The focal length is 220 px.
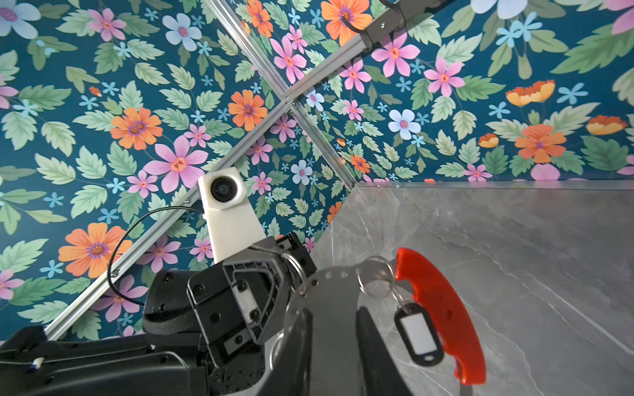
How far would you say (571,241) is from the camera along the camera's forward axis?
353mm

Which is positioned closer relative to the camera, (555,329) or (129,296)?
(555,329)

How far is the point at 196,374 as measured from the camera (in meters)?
0.16

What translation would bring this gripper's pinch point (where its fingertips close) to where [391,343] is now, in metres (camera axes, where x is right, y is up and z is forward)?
(0.111, -0.217, 0.322)

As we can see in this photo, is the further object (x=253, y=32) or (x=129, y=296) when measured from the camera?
(x=253, y=32)

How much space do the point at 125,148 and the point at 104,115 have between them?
7.8cm

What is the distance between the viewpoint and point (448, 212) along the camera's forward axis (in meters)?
0.53

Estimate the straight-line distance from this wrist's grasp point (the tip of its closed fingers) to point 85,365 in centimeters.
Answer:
26.0

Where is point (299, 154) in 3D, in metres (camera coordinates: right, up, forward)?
(-0.119, 0.129, 0.828)

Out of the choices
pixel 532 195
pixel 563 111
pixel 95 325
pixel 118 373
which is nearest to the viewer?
pixel 118 373

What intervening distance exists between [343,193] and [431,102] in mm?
523

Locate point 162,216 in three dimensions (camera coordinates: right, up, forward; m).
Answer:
(-0.451, -0.063, 0.588)

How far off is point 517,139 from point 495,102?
0.279ft

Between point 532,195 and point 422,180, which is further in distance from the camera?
point 422,180

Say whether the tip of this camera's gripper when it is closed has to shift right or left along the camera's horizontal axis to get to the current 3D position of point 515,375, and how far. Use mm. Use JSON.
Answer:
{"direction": "right", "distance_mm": 245}

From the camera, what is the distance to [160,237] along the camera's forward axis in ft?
1.95

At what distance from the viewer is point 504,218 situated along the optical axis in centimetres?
44.0

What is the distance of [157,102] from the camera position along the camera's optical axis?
584 millimetres

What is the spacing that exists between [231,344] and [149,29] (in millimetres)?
761

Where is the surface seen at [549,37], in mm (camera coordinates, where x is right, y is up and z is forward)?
(310, 207, 317)

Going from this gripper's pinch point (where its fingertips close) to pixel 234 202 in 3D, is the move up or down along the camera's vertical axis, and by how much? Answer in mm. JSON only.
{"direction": "up", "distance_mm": 41}

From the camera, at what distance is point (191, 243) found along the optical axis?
63.5 cm

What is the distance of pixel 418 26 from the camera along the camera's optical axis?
406 mm

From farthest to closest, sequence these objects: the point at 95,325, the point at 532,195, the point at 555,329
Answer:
1. the point at 95,325
2. the point at 532,195
3. the point at 555,329

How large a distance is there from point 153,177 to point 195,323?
1.867 ft

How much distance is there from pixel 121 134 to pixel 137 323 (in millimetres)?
446

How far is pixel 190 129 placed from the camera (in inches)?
24.71
